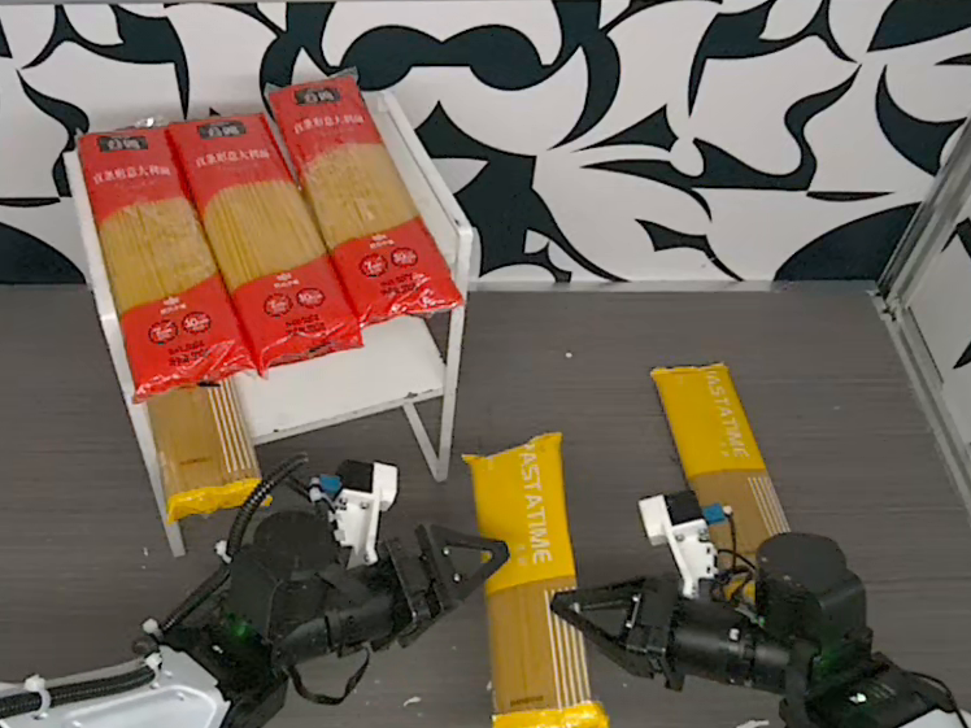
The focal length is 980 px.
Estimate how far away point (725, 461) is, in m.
1.06
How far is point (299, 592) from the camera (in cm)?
66.1
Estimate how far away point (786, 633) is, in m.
0.67
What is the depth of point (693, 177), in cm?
118.1
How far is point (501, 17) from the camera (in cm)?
101.7
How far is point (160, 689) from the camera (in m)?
0.59
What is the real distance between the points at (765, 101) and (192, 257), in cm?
68.8
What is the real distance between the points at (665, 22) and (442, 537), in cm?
61.9
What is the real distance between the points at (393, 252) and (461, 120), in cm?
41.2
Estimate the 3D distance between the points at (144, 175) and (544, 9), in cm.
46.8
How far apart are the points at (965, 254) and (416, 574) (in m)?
0.85
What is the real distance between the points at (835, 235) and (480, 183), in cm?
45.8
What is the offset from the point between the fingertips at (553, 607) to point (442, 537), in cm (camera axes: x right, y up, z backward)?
-9.2, 6.3, 4.4
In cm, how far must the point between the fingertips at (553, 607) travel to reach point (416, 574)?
13.2
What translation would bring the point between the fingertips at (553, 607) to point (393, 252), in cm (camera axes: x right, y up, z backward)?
-12.8, 28.1, 3.1
